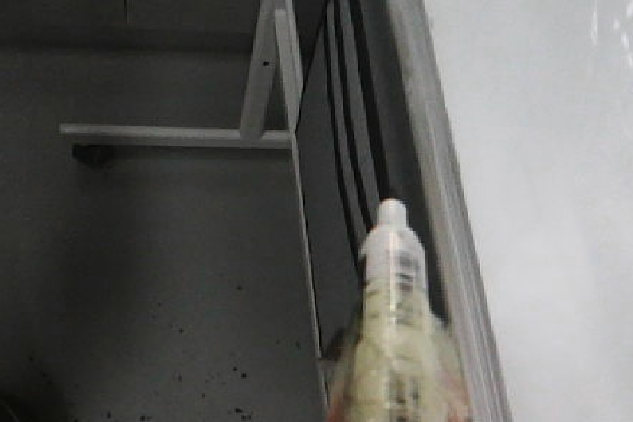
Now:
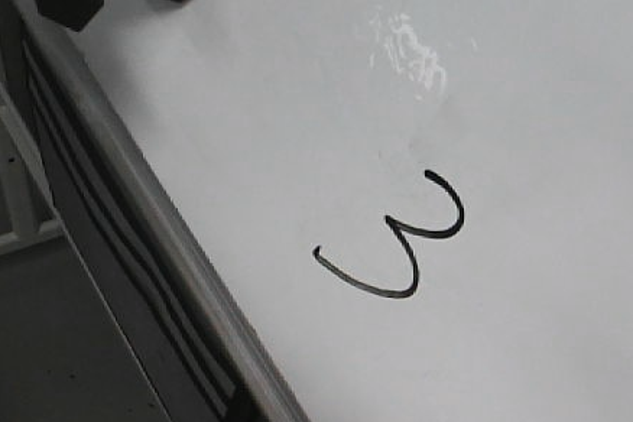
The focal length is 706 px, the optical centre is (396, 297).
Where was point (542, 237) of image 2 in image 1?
out of view
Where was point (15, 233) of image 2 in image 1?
[239, 131]
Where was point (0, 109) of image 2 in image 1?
[278, 12]
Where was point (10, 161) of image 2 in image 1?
[265, 64]
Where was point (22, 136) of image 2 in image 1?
[289, 52]
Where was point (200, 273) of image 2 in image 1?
[474, 346]
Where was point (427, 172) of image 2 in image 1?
out of view
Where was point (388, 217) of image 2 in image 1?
out of view
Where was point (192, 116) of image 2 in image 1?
[540, 154]
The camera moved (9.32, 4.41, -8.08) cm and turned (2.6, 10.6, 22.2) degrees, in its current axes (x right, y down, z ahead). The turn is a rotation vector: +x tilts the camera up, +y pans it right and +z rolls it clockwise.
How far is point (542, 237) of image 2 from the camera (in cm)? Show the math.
Match in image 1: out of view, so can't triangulate
Depth by eye: about 30.5 cm
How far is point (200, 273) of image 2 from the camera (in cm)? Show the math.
Match in image 1: (474, 346)
Lens distortion: small
With the camera's turn undone = (474, 346) rotated by (-2.6, -10.6, -22.2) degrees = (365, 369)
Parallax in x = 365 - 200 = 165 px
Pixels from centre = 365 - 396 = -31 px
Depth = (focal length * move right - pixels from centre * move ahead) / parallax = (706 * 9.32 - (-31) * (-8.08)) / 165 = (6579.92 - 250.48) / 165 = 6329.44 / 165 = 38.4 cm
